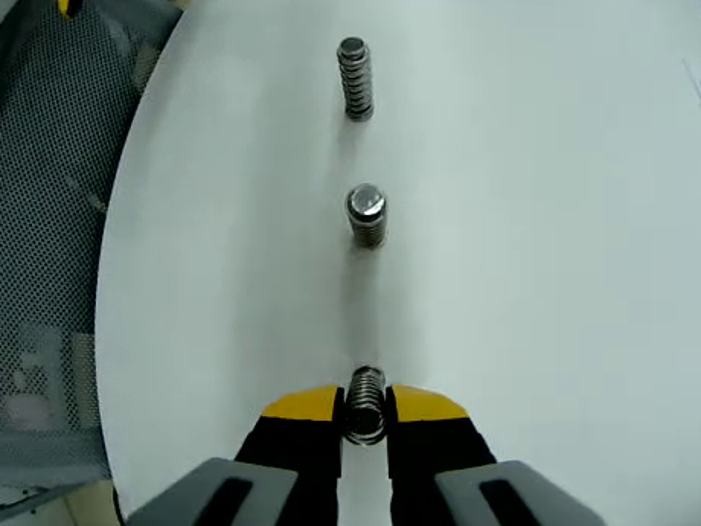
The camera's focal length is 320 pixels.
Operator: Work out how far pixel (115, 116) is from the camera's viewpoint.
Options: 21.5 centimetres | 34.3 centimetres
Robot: 21.5 centimetres
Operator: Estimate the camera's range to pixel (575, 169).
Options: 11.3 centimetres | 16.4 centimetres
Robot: 16.4 centimetres
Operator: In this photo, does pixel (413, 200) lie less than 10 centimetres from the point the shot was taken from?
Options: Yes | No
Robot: No
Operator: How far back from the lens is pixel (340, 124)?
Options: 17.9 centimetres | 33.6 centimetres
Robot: 17.9 centimetres
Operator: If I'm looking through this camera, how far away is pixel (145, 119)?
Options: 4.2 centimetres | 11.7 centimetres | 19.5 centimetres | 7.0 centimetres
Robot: 19.5 centimetres
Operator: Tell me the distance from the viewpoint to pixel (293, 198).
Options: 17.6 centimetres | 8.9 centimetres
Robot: 17.6 centimetres
